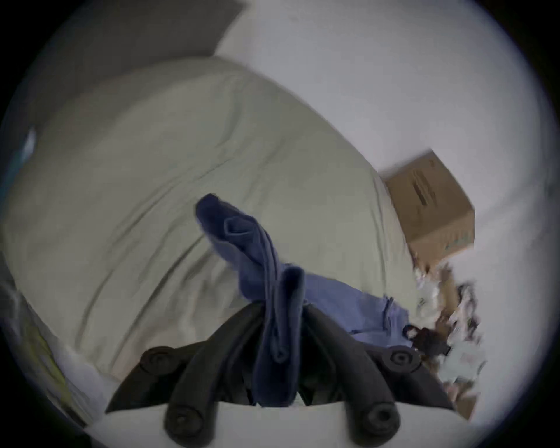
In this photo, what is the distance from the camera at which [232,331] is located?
2.49 inches

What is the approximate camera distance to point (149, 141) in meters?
0.21

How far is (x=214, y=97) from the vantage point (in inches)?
14.72

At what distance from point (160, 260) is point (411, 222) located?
45.85 inches

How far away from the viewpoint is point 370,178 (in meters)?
0.83

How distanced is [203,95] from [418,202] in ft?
4.02

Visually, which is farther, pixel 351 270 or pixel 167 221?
pixel 351 270

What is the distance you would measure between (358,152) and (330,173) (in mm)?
652

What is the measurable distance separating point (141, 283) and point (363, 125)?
1205 millimetres

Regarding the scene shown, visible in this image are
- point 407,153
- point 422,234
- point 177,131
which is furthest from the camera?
point 407,153

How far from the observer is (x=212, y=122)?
0.32 m

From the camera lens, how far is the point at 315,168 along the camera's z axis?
0.47 meters

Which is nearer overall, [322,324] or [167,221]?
[322,324]

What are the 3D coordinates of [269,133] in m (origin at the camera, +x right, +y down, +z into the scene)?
(-0.030, -0.260, 0.425)

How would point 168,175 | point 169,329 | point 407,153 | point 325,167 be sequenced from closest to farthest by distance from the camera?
point 169,329 < point 168,175 < point 325,167 < point 407,153

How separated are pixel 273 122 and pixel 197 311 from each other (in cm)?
53.6

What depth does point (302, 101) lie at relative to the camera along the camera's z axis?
80.2cm

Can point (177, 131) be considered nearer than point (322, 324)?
No

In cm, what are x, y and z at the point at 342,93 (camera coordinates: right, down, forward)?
(35.5, -75.1, 71.4)

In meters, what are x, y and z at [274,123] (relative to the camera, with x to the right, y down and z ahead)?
(-0.019, -0.330, 0.475)

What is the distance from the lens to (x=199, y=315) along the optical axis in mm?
164

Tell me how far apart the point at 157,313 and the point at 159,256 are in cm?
7.0

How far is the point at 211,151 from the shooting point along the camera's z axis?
11.02 inches
